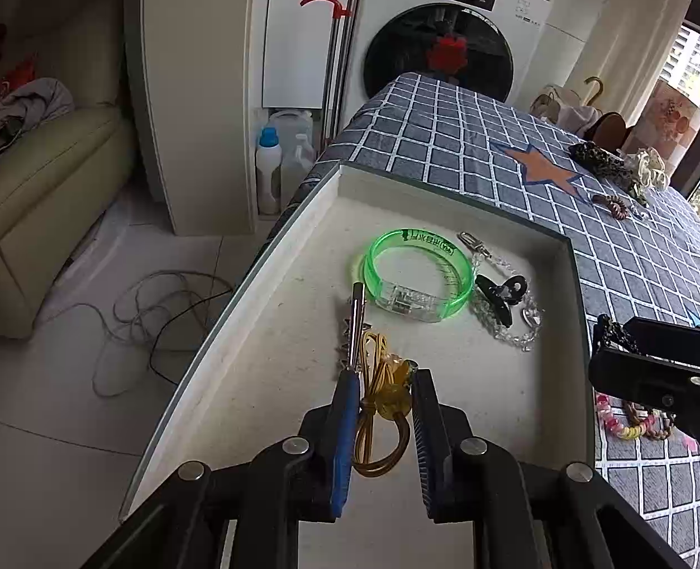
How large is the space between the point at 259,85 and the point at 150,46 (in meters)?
0.40

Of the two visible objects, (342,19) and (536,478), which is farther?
(342,19)

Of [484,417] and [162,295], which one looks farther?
[162,295]

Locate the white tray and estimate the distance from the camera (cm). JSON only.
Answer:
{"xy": [437, 195], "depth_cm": 27.2}

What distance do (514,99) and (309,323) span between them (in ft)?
3.96

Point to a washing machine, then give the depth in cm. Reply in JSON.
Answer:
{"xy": [438, 22], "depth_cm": 78.0}

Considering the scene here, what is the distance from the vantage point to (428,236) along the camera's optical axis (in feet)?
0.83

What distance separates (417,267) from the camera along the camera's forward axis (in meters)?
0.25

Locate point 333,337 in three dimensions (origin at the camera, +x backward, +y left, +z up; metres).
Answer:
(-0.206, 0.010, -0.032)

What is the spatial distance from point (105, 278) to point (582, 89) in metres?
1.75

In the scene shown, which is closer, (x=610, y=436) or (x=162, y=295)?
(x=610, y=436)

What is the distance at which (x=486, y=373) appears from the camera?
0.20m

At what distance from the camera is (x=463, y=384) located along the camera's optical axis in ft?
0.63

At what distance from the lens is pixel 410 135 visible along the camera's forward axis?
39.6 centimetres

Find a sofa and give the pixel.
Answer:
(36,178)

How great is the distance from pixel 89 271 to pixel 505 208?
114.1cm

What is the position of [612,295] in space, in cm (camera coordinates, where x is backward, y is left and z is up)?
(-26.3, -25.2, -1.0)

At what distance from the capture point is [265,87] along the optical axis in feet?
3.17

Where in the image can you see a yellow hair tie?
[382,407]

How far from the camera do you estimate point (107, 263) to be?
90.2cm

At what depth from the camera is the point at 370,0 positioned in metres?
0.74
